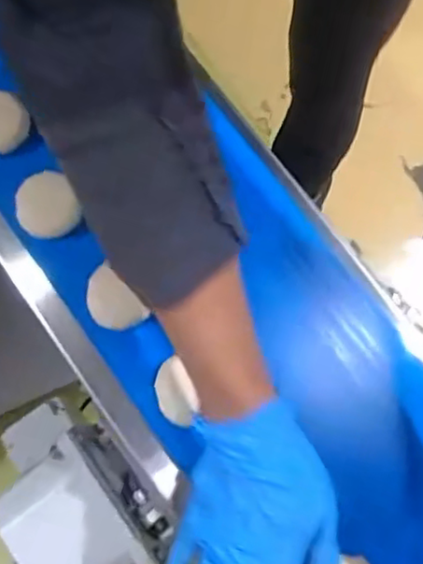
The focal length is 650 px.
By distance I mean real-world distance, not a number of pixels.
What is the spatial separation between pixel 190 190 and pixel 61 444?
0.34 m

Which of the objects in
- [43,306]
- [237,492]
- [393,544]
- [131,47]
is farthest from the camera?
[43,306]

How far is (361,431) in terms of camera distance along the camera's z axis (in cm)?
52.4

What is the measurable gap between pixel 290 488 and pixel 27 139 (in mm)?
341

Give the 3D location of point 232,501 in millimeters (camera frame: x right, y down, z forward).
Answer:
(13, 133, 401)

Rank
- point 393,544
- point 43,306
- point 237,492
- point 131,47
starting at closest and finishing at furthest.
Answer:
point 131,47
point 237,492
point 393,544
point 43,306

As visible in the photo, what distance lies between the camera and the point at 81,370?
1.819ft

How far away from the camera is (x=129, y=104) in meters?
0.31

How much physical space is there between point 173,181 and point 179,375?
195 mm

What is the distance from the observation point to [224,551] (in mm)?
408

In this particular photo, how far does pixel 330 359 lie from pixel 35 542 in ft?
0.99

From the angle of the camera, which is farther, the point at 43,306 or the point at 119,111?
the point at 43,306

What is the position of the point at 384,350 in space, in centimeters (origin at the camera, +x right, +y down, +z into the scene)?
(14.4, 5.6, 54.0)

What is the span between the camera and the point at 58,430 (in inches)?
30.04

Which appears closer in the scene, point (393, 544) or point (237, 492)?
point (237, 492)

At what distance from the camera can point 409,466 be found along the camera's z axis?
50.7 centimetres

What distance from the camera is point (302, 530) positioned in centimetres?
39.7

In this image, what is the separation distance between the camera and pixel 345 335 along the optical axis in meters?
0.55

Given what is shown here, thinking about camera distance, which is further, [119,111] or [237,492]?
[237,492]

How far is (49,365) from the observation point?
1115 millimetres

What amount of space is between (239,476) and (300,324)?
0.609 ft

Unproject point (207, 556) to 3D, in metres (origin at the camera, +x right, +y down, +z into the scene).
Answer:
(-0.002, 0.172, 0.417)

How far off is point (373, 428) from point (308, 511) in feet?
0.49
